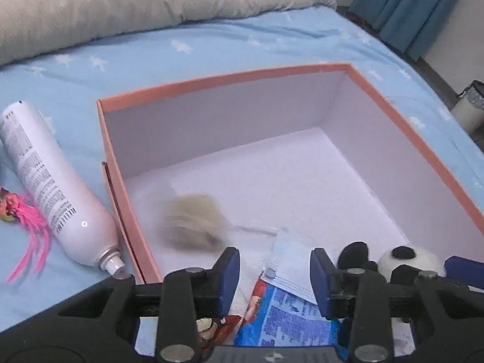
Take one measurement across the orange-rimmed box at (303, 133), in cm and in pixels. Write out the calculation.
Physical span ≈ 19.5 cm
Opposite edges: (300, 66), (308, 238)
Apparent span = √((308 − 300)² + (238 − 66)²) = 172 px
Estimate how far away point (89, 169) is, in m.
0.323
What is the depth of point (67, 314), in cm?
6.9
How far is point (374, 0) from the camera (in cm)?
195.4
